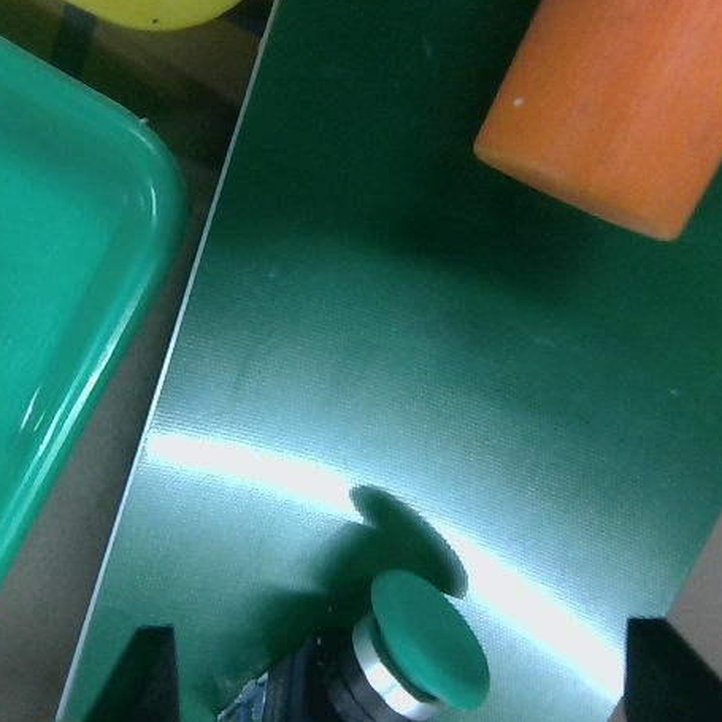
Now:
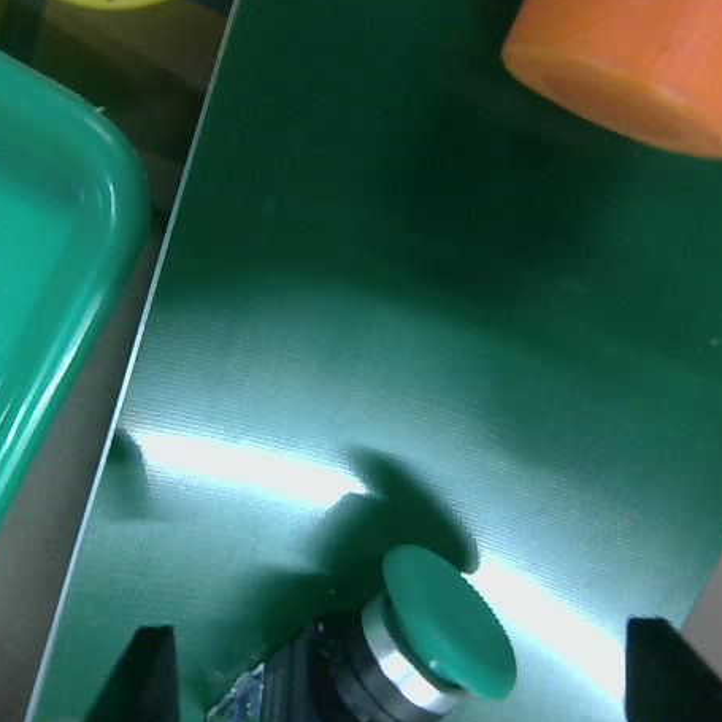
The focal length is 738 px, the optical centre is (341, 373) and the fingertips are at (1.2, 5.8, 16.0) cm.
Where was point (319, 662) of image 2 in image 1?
[315, 672]
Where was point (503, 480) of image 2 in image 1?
[487, 508]
